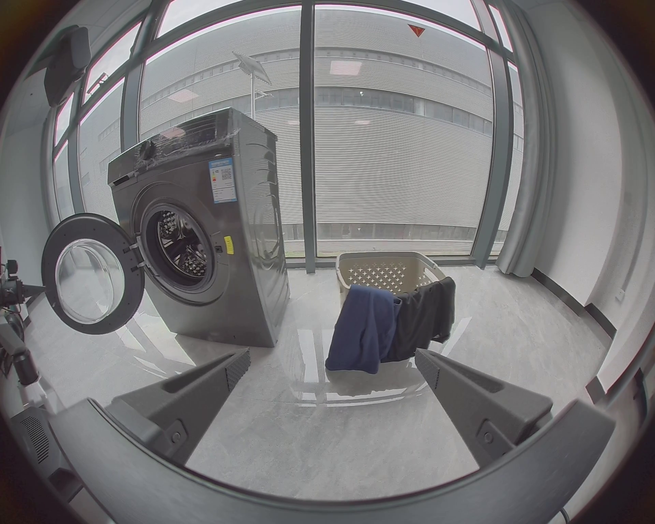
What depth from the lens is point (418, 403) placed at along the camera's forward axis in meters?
0.47

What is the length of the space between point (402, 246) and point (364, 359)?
1051 mm

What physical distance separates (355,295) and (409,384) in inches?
16.86

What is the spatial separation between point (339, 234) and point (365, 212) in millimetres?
252

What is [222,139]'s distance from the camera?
32.3 cm

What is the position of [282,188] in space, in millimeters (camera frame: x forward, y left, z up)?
(1113, 298, 491)

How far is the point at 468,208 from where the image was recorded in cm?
121.0

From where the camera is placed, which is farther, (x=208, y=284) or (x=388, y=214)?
(x=388, y=214)

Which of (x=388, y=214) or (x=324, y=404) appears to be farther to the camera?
(x=388, y=214)

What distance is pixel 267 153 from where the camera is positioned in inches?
22.61

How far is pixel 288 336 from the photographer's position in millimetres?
768

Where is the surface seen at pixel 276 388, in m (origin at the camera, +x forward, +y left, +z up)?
(0.541, 0.184, -0.460)

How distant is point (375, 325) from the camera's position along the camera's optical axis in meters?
0.50

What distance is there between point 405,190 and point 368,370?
115.5cm

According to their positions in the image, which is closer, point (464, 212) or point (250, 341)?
point (250, 341)

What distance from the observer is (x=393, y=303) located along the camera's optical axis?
49.3cm

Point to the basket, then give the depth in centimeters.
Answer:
(389,269), 75.6 centimeters

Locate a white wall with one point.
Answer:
(601, 226)

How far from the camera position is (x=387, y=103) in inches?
34.29
